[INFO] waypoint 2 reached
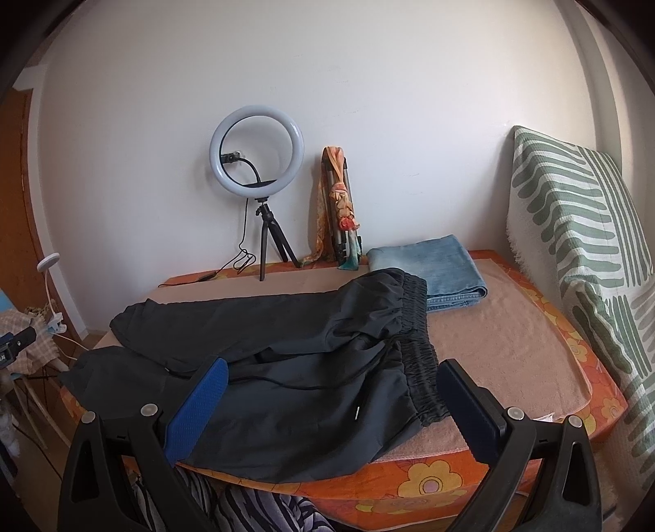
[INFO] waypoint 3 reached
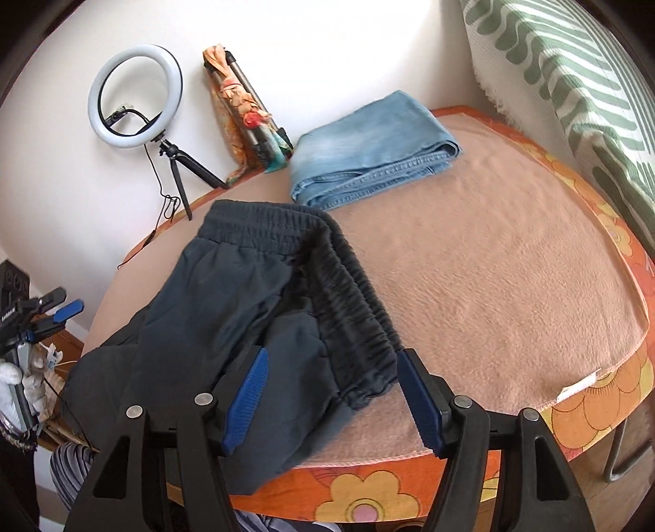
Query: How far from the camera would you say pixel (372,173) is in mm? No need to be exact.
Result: I'd say 273 millimetres.
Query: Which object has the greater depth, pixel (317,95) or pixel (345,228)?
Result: That's pixel (317,95).
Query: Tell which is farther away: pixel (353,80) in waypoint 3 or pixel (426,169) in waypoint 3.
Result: Pixel (353,80) in waypoint 3, I'd say.
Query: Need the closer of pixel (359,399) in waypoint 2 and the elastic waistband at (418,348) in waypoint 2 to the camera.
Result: Pixel (359,399) in waypoint 2, it seems.
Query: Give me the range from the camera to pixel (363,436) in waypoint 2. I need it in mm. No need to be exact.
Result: 216 millimetres from the camera.
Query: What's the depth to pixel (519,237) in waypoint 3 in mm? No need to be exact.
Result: The depth is 184 millimetres.
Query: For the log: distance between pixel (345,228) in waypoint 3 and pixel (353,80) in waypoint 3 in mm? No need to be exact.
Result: Roughly 381 millimetres in a straight line.
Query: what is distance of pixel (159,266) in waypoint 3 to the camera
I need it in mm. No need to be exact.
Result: Around 425 millimetres.
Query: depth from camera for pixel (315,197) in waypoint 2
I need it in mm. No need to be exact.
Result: The depth is 659 millimetres.
